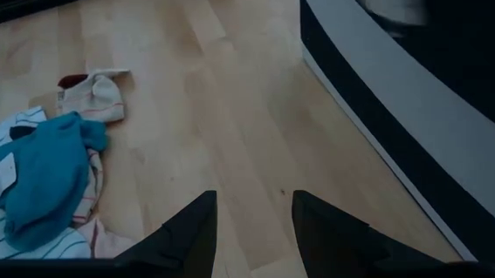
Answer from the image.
To face the pink garment at (x=109, y=244) head-on, the hand should translate 5.0 inches left and 4.8 inches down.
The straight-line distance between the gripper tips and the teal garment at (x=39, y=200) is 9.6 inches.
Depth-wise, along the approach, the pink garment at (x=109, y=244) lies in front of the fingers by 5.2 inches.
